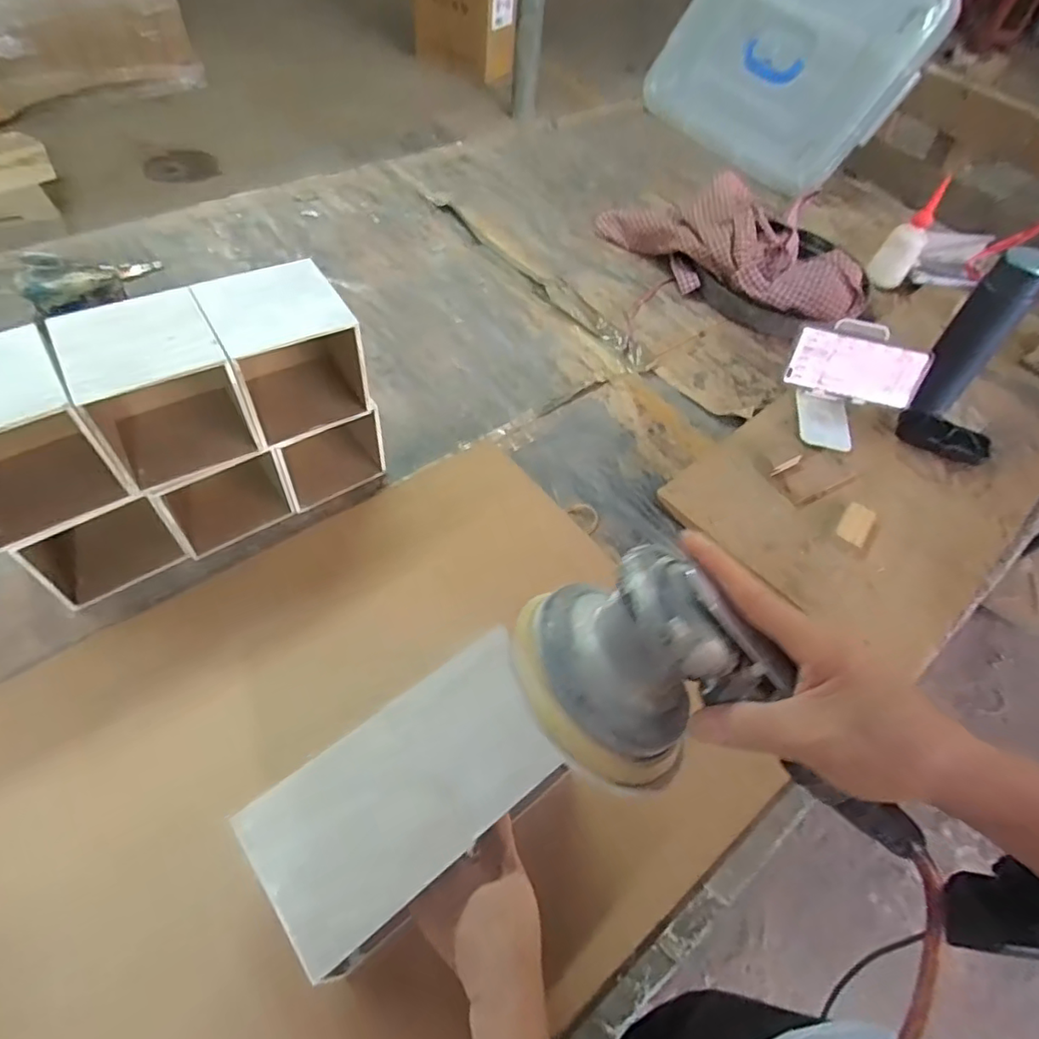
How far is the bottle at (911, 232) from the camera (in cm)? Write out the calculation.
Endpoints: (952, 176), (874, 286)
Physical size ≈ 23.1 cm
Apparent size = √((952 - 874)² + (286 - 176)²) = 135 px
Focal length ≈ 590 px
Depth = focal length × physical size / apparent size = 590 × 23.1 / 135 = 101.0 cm
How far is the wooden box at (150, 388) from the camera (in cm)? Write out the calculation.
Endpoints: (119, 302), (187, 475)
Physical size ≈ 16.3 cm
Apparent size = √((187 - 119)² + (475 - 302)²) = 186 px
Depth = focal length × physical size / apparent size = 590 × 16.3 / 186 = 51.7 cm
